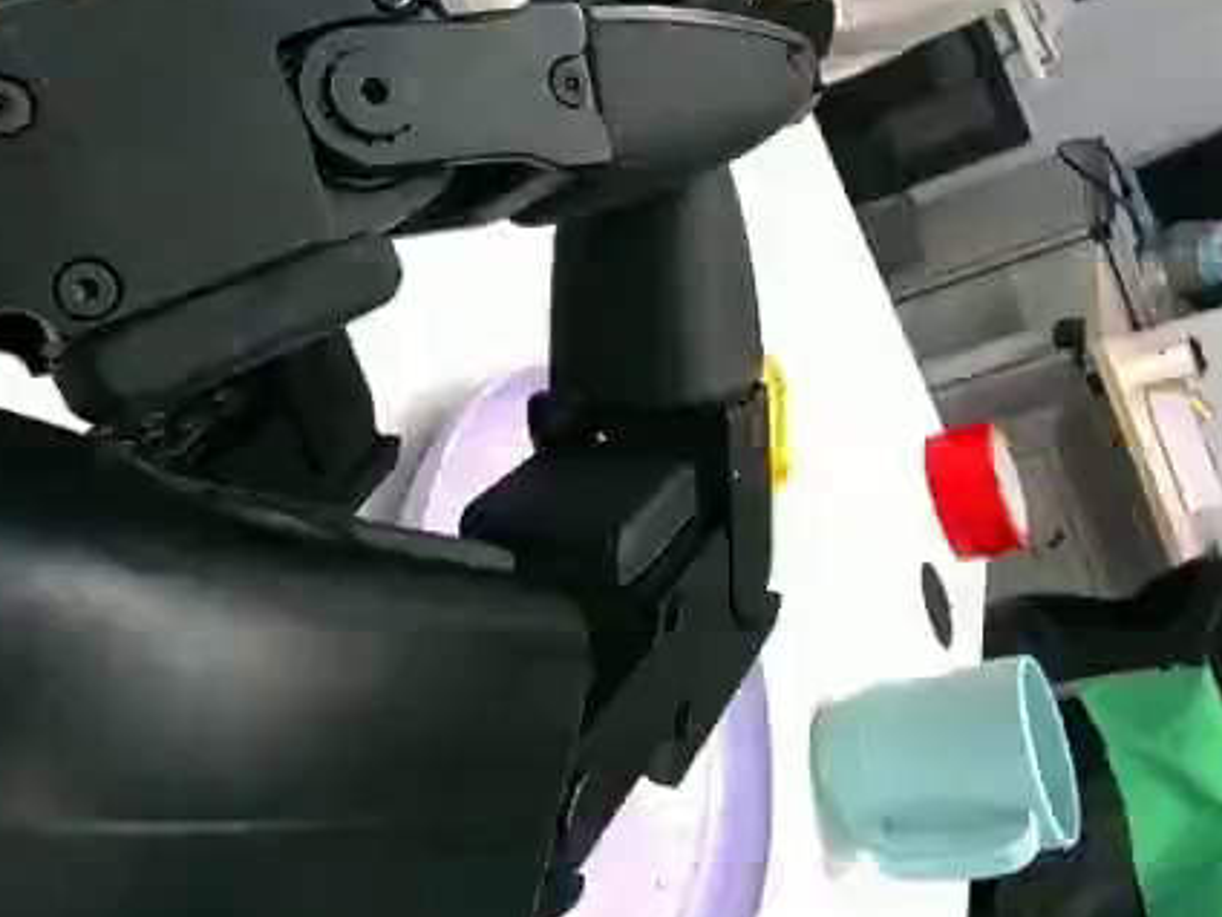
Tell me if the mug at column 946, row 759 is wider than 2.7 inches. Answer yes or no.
Yes.

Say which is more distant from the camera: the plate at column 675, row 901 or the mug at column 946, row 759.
The mug.

